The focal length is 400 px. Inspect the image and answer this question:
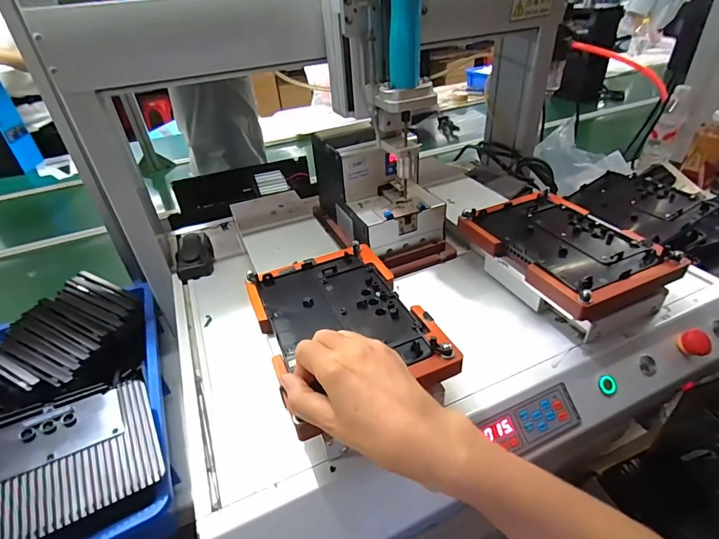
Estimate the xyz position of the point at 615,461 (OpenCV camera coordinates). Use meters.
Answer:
(0.365, 0.274, 0.573)

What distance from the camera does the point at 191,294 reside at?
56.7 centimetres

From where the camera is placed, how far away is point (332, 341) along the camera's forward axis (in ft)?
1.009

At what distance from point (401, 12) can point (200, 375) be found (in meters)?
0.438

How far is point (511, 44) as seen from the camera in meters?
0.693

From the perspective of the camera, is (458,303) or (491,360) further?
(458,303)

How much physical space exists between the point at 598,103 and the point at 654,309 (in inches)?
58.47

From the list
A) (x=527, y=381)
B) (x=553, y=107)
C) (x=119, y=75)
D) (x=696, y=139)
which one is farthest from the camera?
(x=553, y=107)

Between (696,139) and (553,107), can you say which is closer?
(696,139)

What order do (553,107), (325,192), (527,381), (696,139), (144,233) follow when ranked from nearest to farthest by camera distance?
(527,381)
(144,233)
(325,192)
(696,139)
(553,107)

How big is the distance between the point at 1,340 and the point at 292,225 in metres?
0.427

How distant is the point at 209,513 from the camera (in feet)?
1.075

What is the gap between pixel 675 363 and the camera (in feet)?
1.464

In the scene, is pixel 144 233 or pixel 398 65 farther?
pixel 144 233

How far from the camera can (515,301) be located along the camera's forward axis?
506mm

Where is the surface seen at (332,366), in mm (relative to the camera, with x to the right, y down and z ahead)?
(-19, 66, 275)

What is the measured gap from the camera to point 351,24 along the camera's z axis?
44.1cm

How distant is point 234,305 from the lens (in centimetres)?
53.4

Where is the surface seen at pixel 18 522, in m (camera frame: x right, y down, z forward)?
(-0.321, 0.238, 0.377)

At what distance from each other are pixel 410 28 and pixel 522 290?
12.59 inches

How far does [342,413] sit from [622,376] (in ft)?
1.093

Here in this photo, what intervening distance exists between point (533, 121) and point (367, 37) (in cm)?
41.6

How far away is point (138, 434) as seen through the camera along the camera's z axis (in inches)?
17.84
